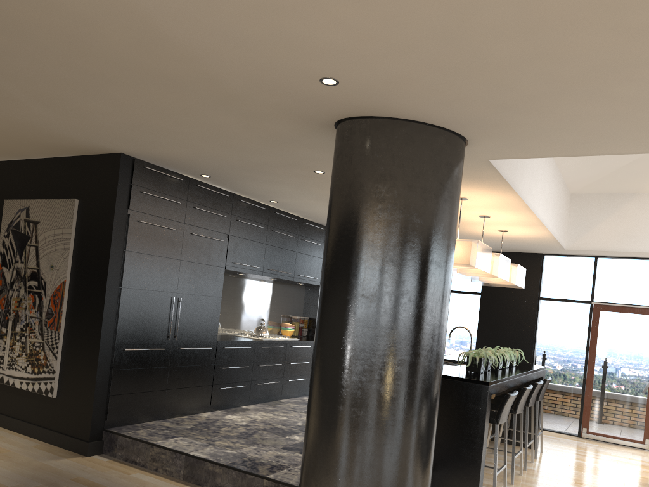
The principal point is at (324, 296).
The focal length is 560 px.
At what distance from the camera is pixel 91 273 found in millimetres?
5124

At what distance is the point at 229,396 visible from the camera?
6.62 m

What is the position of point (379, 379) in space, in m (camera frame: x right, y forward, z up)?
(0.34, 3.40, -0.50)

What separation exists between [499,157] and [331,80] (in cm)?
161

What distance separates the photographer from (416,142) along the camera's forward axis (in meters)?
3.44

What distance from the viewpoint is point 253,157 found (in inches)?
186

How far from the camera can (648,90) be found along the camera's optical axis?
269cm

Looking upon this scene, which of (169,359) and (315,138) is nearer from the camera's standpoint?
(315,138)

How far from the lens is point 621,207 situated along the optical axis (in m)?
7.80

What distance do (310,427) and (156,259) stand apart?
2765 mm

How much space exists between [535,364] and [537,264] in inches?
61.6

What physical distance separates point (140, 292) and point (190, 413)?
5.08 ft

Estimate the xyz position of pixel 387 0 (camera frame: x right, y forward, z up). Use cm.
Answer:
(24, 215, 114)

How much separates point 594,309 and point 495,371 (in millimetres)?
3565

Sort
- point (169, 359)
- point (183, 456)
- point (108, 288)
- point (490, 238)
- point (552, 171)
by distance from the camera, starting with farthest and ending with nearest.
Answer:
point (490, 238) > point (552, 171) > point (169, 359) > point (108, 288) > point (183, 456)

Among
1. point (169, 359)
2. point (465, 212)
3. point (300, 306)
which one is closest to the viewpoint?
point (169, 359)

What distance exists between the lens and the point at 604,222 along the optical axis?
7.90 meters

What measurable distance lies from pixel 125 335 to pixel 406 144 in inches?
127

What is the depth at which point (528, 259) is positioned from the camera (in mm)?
8861

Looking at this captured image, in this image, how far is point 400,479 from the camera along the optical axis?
3.45m

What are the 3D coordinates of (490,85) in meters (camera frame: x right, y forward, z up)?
(0.83, 2.81, 1.06)

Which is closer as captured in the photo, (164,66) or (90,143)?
(164,66)
